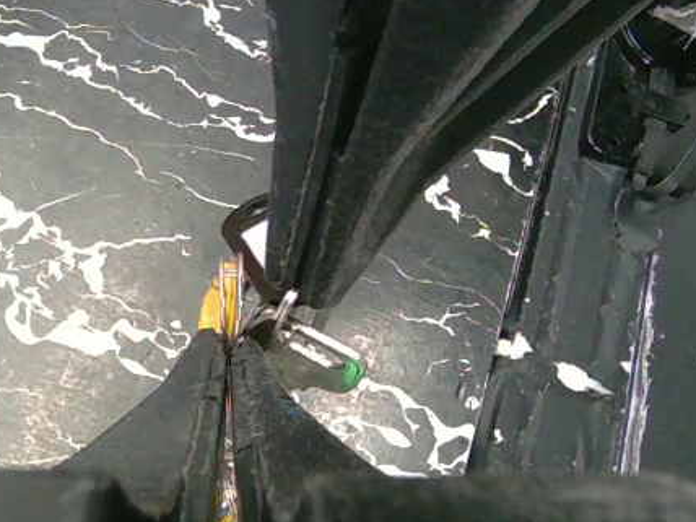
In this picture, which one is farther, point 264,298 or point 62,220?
point 62,220

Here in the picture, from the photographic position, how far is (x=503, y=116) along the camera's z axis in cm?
12.5

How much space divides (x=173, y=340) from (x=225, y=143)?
107 millimetres

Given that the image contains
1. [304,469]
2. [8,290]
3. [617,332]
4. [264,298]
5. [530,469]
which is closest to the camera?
[304,469]

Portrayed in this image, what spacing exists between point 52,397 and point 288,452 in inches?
9.22

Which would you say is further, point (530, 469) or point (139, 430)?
point (530, 469)

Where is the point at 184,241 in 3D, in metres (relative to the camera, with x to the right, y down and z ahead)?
(-0.078, -0.009, 0.327)

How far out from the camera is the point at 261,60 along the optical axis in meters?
0.38

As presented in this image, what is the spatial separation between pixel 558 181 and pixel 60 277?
270 millimetres

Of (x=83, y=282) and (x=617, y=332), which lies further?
(x=617, y=332)

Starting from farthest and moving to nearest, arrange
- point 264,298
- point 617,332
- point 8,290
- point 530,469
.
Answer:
point 617,332
point 530,469
point 8,290
point 264,298

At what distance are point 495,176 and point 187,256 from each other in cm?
17.3

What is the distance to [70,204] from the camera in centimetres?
31.6

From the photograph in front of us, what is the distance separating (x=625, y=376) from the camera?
14.67 inches

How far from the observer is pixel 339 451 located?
8.6 cm

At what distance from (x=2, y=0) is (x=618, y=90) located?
35.0 centimetres

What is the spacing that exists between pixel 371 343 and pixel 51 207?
0.16m

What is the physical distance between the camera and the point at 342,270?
0.383ft

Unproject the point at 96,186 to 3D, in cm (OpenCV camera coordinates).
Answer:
(-12.0, -3.6, 32.3)

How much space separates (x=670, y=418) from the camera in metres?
0.37

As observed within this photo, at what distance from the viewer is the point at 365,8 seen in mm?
86

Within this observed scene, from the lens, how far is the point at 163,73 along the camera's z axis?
1.175ft

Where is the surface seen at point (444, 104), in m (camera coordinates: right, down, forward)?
(0.011, -0.019, 0.089)
